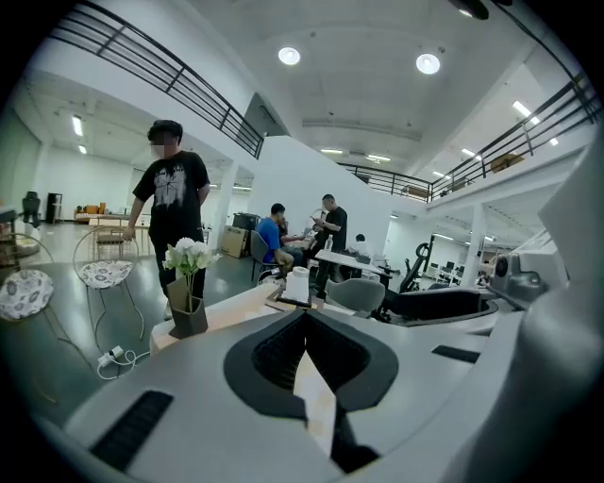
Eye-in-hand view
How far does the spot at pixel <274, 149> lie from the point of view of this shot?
About 3.58 m.
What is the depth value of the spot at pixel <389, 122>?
About 3.80 m.
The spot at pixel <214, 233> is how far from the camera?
About 3.12 m.
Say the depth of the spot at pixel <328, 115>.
About 4.48 m.
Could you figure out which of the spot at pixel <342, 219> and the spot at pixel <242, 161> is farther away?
The spot at pixel <242, 161>.
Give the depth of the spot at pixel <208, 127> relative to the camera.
About 2.08 m.
